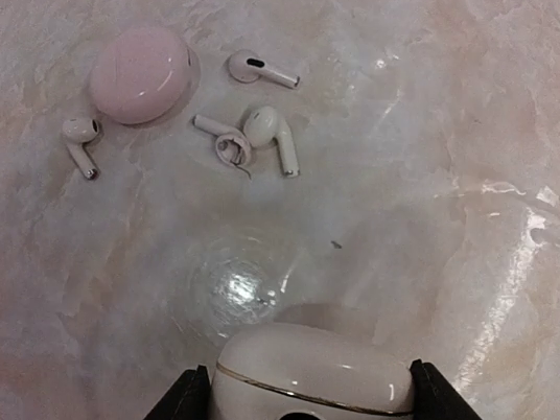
Query: How far into the scene is pixel (389, 114), counting from the camera? Measure in inches. Round it.
Result: Roughly 6 inches.
Query: If you measured from the camera, would pixel (340, 407) or pixel (398, 82) be closer?
Result: Pixel (340, 407).
Query: Distance of pixel (518, 208) from camera < 3 inches?
Result: No.
Query: Is pixel (145, 317) more than 4.2 inches from where the picture was taken?
Result: Yes.
